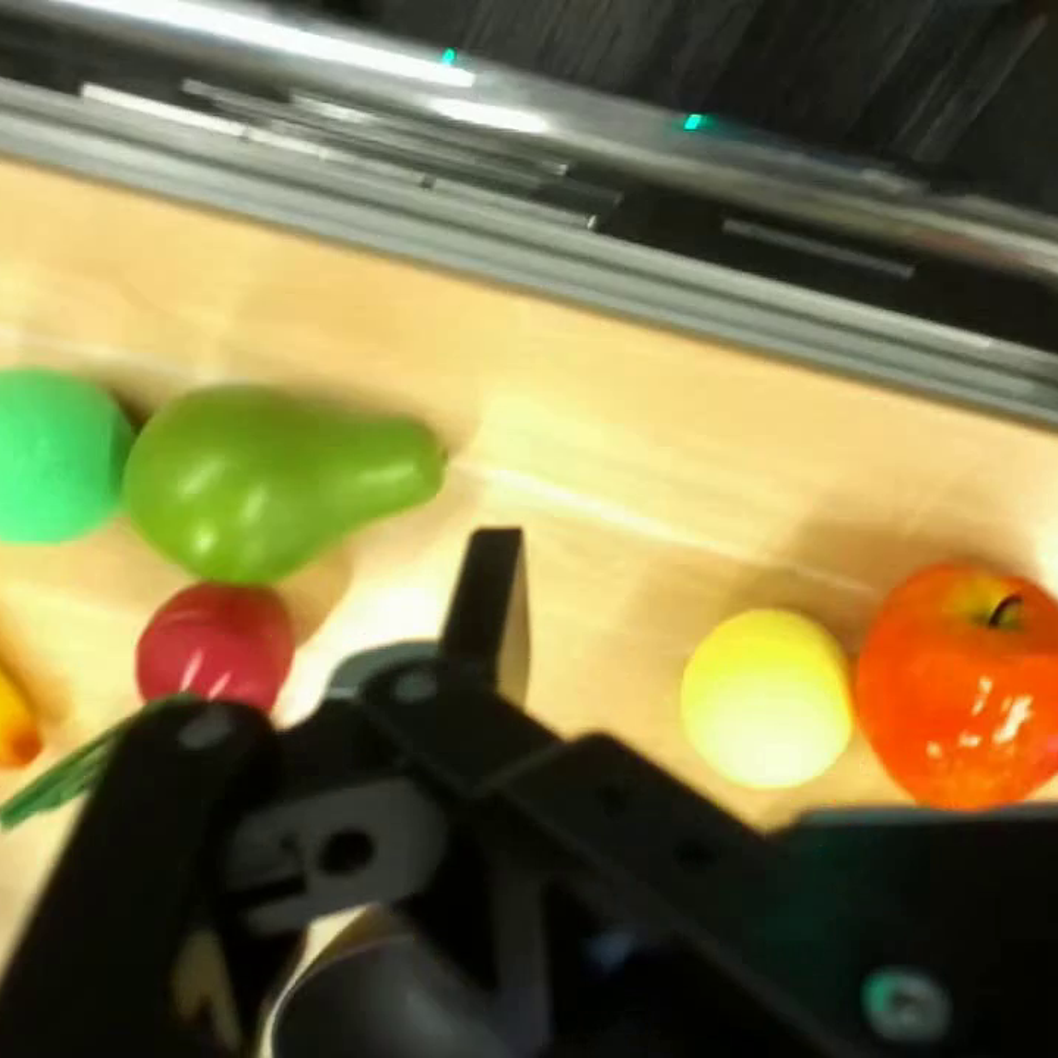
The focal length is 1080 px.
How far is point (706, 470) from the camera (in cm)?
36.5
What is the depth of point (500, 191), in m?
0.362
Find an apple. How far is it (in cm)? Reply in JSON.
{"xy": [974, 691], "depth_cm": 30.9}
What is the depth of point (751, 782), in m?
0.373
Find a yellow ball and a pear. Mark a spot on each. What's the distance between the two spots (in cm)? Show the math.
Yellow ball: at (767, 697), depth ≈ 35.4 cm
Pear: at (253, 482), depth ≈ 31.6 cm
Gap across the image ≈ 16.9 cm
Depth gap = 35.4 - 31.6 = 3.8 cm
Total distance = √(gap across the image² + depth gap²) = √(16.9² + 3.8²) = 17.3 cm
